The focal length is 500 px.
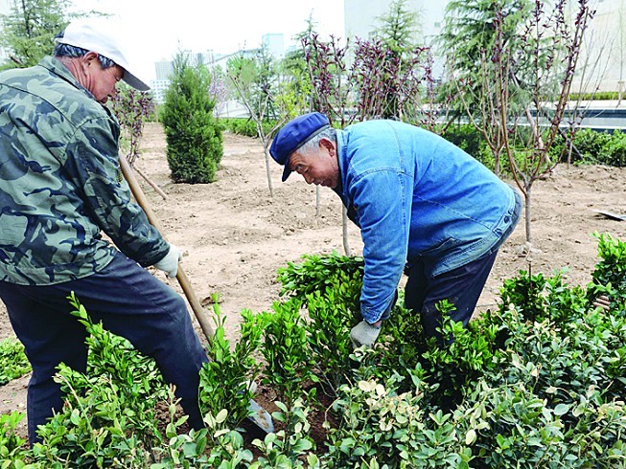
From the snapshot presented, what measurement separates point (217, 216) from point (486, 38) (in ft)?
20.6

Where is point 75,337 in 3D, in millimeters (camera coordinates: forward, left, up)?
(2268, 1077, -466)

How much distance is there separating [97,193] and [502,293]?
80.9 inches

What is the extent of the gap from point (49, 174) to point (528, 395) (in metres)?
2.04

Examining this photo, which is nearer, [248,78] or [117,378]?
[117,378]

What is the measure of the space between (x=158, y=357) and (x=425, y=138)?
151cm

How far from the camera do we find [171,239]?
671cm

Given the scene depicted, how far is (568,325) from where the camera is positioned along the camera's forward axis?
2.47m

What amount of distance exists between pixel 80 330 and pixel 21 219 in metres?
0.65

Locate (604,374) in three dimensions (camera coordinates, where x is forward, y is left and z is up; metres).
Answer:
(2.34, -1.34, -0.65)

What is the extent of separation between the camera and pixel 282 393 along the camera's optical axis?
2.32m

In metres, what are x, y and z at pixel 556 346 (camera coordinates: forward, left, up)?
(2.28, -1.09, -0.50)

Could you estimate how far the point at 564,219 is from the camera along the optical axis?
670 cm

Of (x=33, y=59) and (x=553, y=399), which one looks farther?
(x=33, y=59)

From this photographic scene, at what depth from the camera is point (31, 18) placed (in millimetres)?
10369

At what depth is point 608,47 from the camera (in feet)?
73.1

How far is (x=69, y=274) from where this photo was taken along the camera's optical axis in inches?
74.7

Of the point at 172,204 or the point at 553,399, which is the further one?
the point at 172,204

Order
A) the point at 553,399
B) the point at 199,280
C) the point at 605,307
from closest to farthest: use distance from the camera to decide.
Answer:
1. the point at 553,399
2. the point at 605,307
3. the point at 199,280

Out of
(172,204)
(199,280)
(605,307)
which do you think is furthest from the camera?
(172,204)

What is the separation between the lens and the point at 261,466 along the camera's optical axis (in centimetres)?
167

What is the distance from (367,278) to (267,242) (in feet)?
14.3

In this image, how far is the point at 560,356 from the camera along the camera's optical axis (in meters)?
2.31
